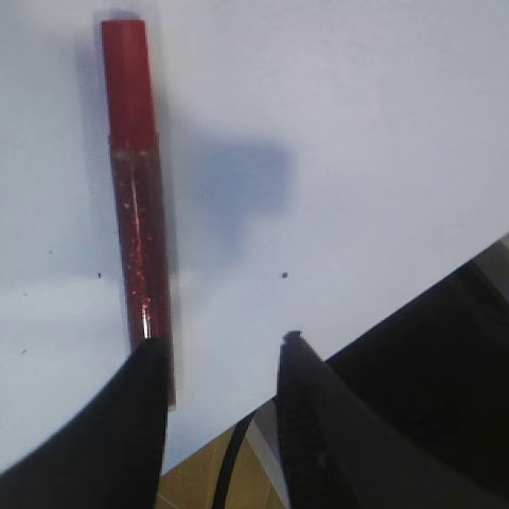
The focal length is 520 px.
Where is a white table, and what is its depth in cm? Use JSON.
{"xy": [384, 127], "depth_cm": 15.6}
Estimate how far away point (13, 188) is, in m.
0.153
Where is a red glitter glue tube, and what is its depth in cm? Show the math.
Location: (138, 196)
Edges: (115, 189), (161, 185)
Size in pixels = √((161 − 115)² + (189 − 185)²) = 46 px
Real size ≈ 1.3 cm
Depth = focal length × real size ÷ size in pixels = 520 × 1.3 ÷ 46 = 14.7 cm
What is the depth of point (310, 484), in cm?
8.9
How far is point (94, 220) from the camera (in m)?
0.159
